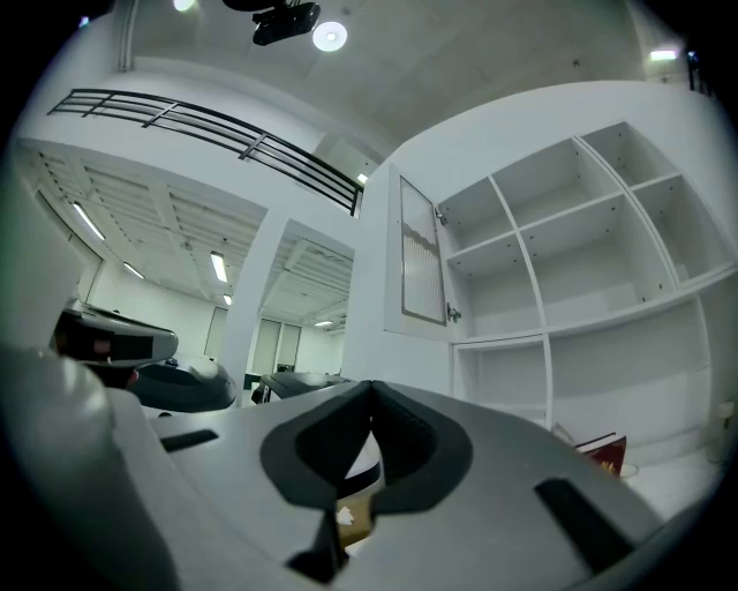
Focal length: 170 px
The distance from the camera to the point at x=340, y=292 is 3.77 m.
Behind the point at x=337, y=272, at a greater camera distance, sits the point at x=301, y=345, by 3.45 m.
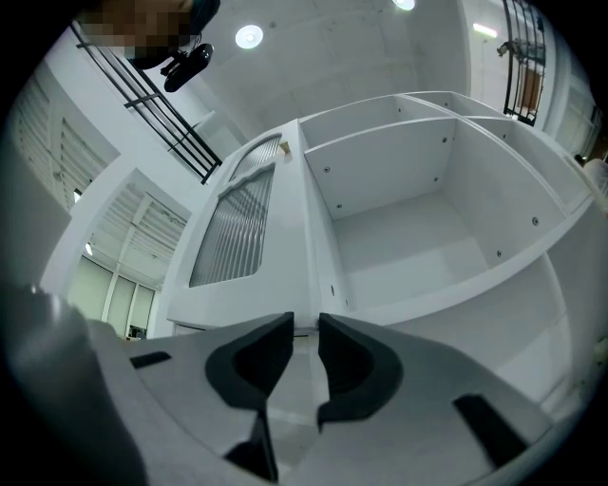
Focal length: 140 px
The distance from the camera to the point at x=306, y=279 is 0.13 m.
